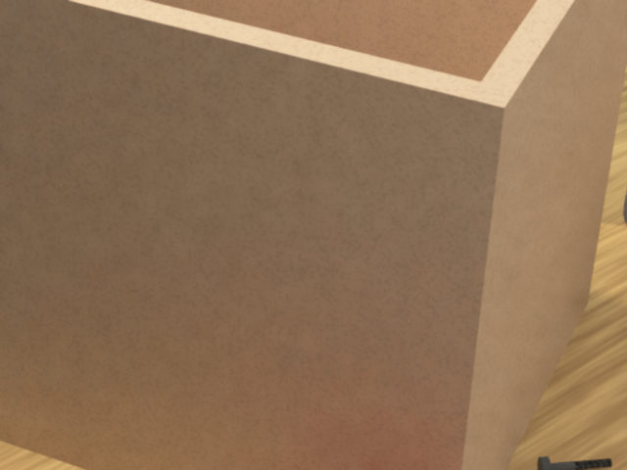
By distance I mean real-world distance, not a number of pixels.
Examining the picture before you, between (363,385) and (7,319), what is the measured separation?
0.501ft

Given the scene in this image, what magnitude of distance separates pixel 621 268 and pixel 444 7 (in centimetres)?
17.5

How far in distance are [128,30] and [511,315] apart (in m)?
0.180

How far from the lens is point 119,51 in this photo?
596 mm

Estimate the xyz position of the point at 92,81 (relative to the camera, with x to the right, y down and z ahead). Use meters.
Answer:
(-0.077, -0.053, 0.608)

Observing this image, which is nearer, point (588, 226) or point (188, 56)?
point (188, 56)

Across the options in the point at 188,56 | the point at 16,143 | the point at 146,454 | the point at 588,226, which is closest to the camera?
the point at 188,56

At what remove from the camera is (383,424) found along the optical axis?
64.1 centimetres

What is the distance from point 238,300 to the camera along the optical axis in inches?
25.05

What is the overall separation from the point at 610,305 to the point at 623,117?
0.172m

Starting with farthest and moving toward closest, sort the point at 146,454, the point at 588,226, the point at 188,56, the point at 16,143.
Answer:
the point at 588,226
the point at 146,454
the point at 16,143
the point at 188,56

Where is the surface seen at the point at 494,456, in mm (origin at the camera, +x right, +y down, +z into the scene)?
(72, 88, 695)

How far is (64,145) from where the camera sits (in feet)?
2.065

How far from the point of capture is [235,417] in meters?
0.670

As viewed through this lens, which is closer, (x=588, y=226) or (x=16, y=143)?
(x=16, y=143)

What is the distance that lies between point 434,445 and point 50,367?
163 millimetres

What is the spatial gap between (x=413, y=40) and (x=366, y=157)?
0.205 meters

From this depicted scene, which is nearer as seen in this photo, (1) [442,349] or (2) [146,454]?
(1) [442,349]

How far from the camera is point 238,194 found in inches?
23.98

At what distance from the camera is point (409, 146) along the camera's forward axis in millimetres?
569

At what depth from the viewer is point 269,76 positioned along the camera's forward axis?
57.6cm

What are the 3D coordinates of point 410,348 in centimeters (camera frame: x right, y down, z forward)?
(3.4, 4.0, 61.6)

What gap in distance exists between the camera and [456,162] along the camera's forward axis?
565mm
